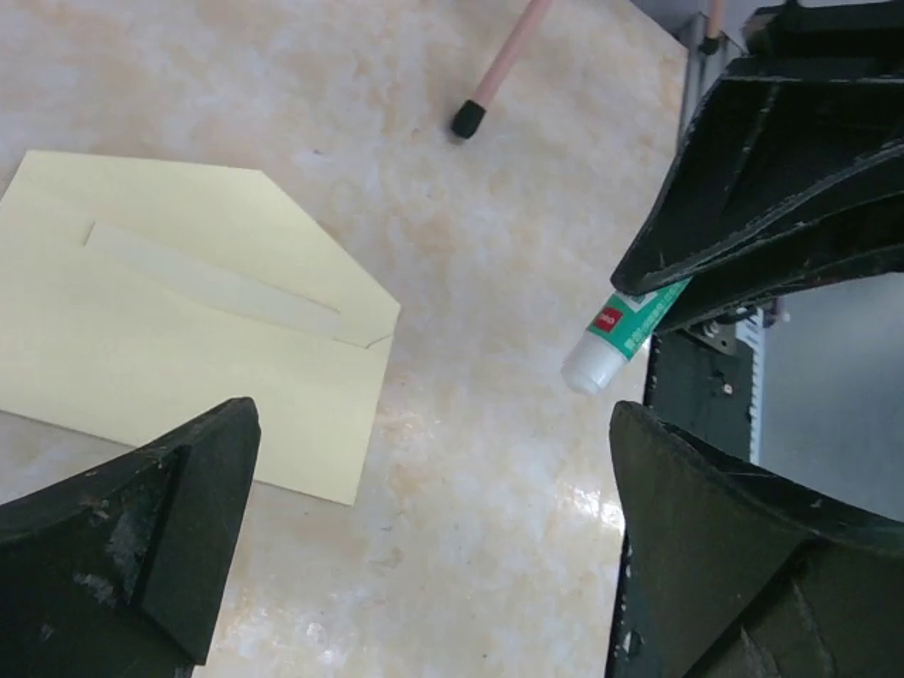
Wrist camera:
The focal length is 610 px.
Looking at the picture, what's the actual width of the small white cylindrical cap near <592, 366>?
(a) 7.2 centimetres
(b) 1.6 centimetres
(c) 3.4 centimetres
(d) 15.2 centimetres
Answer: b
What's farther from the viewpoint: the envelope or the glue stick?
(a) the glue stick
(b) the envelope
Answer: b
